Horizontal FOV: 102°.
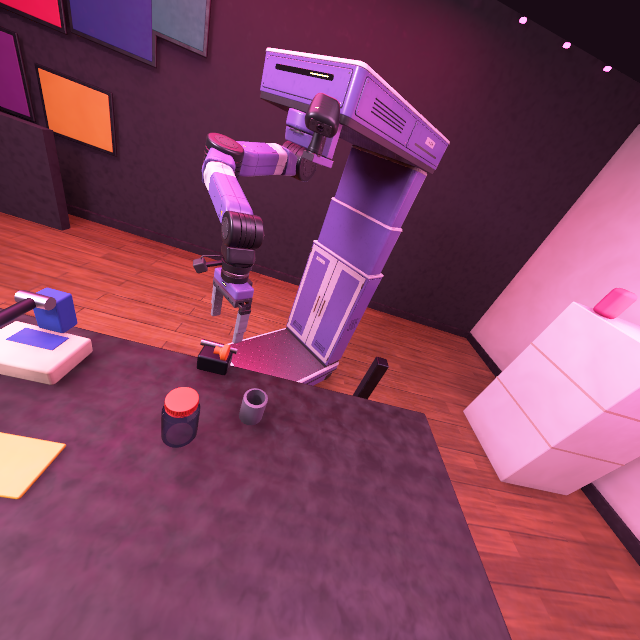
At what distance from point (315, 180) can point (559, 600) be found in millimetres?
3440

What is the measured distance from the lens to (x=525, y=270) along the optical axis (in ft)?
10.178

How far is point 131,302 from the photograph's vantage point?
81.20 inches

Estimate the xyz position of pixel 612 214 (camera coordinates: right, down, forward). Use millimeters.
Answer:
(2701, -974, 2389)

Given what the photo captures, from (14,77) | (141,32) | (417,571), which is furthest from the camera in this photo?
(14,77)

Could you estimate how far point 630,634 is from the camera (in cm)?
132.4

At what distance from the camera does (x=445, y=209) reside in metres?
2.810

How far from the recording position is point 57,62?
2215 mm

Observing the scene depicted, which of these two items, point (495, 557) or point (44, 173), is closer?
point (495, 557)

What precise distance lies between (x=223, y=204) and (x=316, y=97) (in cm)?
43.6

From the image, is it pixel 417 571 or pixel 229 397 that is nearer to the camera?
pixel 417 571

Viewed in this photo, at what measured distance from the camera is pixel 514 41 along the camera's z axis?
2.110 metres

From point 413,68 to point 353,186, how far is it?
1.679 metres

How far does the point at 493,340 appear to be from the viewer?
10.694 ft

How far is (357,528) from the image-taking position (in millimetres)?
582

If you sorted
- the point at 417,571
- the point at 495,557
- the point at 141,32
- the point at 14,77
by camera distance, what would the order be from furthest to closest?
the point at 14,77, the point at 141,32, the point at 495,557, the point at 417,571

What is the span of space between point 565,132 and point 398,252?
179.5 centimetres

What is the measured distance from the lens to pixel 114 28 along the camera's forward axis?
2.060m

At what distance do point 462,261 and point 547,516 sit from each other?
2.463 m

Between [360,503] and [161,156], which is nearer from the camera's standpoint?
[360,503]

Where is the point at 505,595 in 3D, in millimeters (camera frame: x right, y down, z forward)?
(918, 1363, 1281)

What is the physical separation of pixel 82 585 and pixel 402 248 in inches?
126.83

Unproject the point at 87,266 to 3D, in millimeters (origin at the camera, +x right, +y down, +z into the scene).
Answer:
(-2011, -463, 2238)
